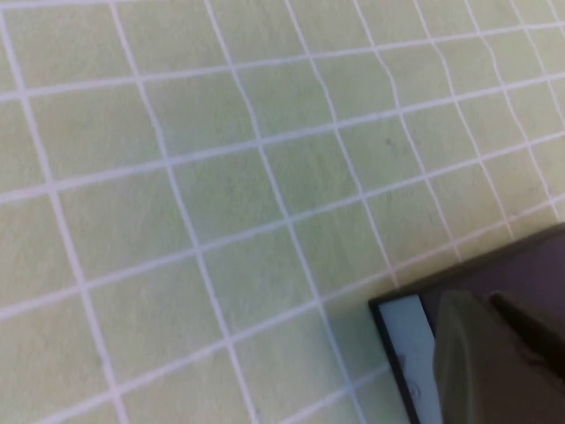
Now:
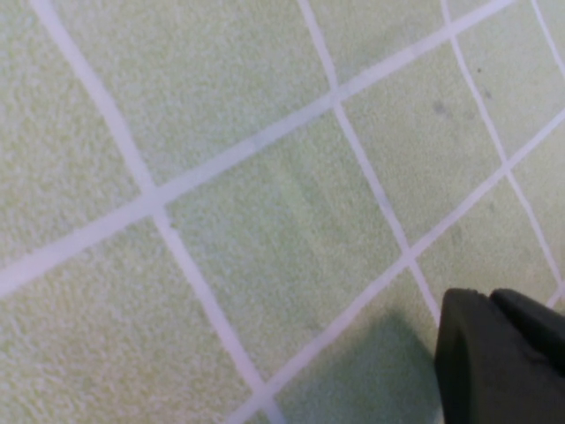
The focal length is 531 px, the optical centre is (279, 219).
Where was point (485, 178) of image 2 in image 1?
[410, 177]
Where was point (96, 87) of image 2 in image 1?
[247, 105]
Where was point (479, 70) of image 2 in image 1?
[415, 130]
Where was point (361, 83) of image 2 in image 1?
[348, 123]
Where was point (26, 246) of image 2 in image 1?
[220, 145]
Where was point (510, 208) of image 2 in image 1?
[424, 194]
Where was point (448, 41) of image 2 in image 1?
[397, 115]
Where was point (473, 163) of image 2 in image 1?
[404, 169]
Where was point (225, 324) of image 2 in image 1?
[277, 191]
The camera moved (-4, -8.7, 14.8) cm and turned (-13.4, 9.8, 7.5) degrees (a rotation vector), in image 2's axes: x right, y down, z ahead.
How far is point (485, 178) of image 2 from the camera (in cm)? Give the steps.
Same point in image 1: (410, 177)
Lens distortion: small
Corrected for the turn = (410, 177) rotated by (13.4, -9.8, -7.5) degrees = (306, 39)
Disparity in x = 306 - 485 = -179 px
Pixels from centre = 306 - 279 = 27 px
Depth = (focal length * move right - pixels from centre * move ahead) / disparity = (531 * (-4) - 27 * 14.8) / (-179) = (-2124 - 399.6) / (-179) = -2523.6 / (-179) = 14.1 cm
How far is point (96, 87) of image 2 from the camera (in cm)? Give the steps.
Same point in image 1: (247, 105)
Lens distortion: small
Corrected for the turn = (247, 105) rotated by (13.4, -9.8, -7.5) degrees = (122, -28)
Disparity in y = -28 - 87 = -115 px
Pixels from centre = -28 - 219 = -247 px
Depth = (focal length * move down - pixels from centre * move ahead) / disparity = (531 * (-8.7) - (-247) * 14.8) / (-115) = (-4619.7 - (-3655.6)) / (-115) = -964.1 / (-115) = 8.4 cm
